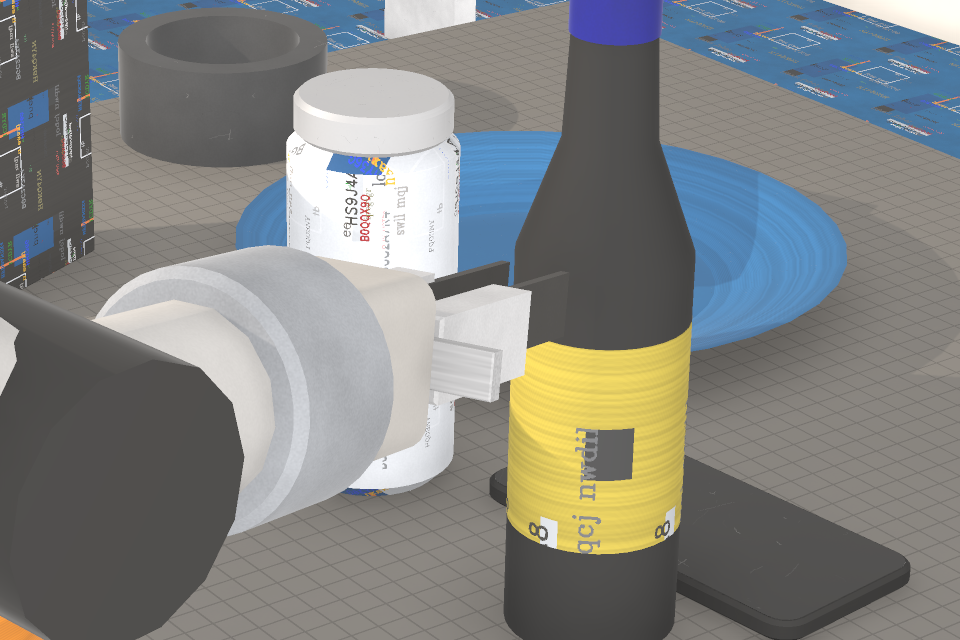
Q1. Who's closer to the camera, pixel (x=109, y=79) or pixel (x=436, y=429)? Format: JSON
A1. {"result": "pixel (x=436, y=429)"}

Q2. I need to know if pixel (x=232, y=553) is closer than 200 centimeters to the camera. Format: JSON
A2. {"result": true}

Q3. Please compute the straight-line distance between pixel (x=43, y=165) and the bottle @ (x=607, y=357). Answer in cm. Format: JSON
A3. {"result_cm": 39.9}

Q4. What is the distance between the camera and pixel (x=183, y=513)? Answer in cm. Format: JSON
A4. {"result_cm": 69.1}

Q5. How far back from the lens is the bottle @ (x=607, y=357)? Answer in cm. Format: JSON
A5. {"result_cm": 95.0}

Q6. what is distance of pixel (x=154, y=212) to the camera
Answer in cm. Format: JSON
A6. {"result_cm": 136.0}

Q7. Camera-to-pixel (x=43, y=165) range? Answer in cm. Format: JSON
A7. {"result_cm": 126.6}

